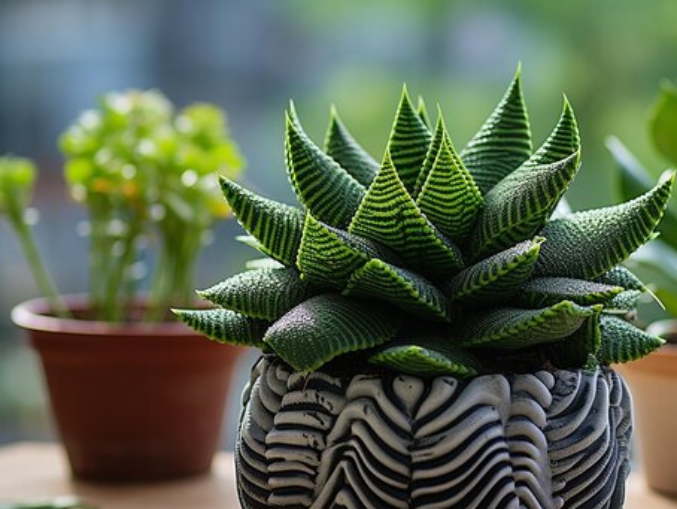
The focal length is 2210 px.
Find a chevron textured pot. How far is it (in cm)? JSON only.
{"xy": [433, 472], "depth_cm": 67.0}
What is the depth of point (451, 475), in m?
0.670
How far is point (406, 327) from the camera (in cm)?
69.5
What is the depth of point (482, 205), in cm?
71.0
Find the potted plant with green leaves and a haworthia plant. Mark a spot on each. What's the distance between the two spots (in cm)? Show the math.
Potted plant with green leaves: at (433, 356), depth ≈ 66.9 cm
Haworthia plant: at (437, 255), depth ≈ 69.5 cm
Difference across the image ≈ 3.1 cm
Depth difference = 69.5 - 66.9 = 2.6 cm
Total distance = √(difference across the image² + depth difference²) = √(3.1² + 2.6²) = 4.0 cm
